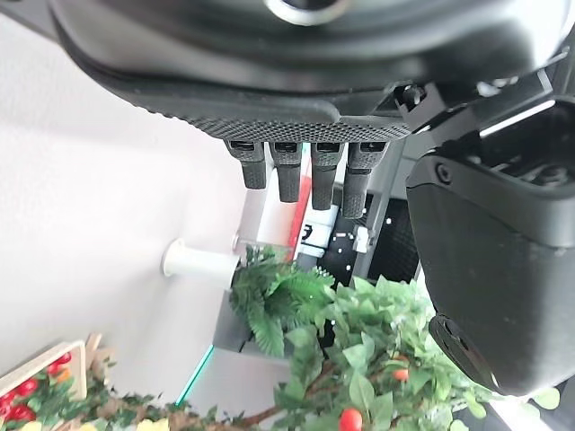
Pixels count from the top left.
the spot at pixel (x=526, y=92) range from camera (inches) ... 2
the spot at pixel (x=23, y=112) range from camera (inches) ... 29
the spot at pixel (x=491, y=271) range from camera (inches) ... 3
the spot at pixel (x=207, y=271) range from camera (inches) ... 65
